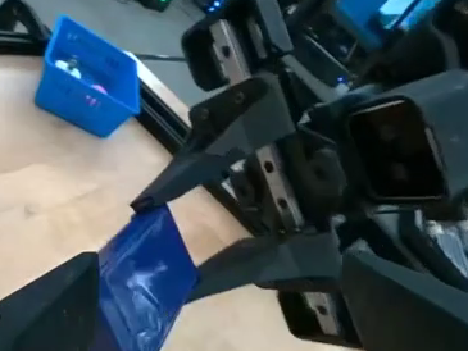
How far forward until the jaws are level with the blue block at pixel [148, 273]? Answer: 1.8cm
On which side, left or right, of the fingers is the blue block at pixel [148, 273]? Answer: left
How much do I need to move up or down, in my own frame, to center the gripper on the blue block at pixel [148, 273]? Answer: 1.3cm down
